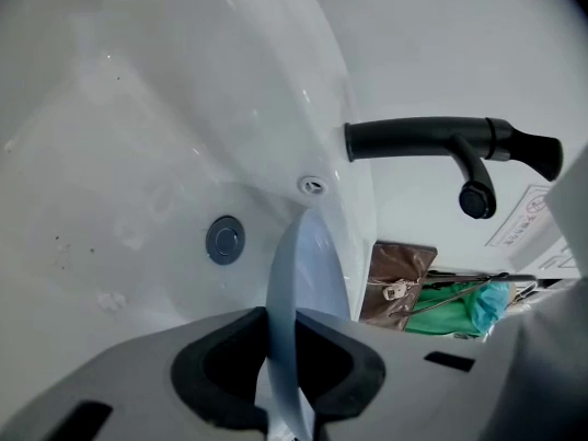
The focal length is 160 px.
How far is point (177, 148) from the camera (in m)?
0.132
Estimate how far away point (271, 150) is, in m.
0.146
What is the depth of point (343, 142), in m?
0.156
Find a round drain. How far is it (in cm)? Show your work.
Pixel: (227, 240)
Edges: (225, 216), (225, 265)
Apparent size = 265 − 216 = 49 px
Actual size ≈ 6.1 cm
Depth = focal length × actual size / apparent size = 160 × 6.1 / 49 = 19.9 cm
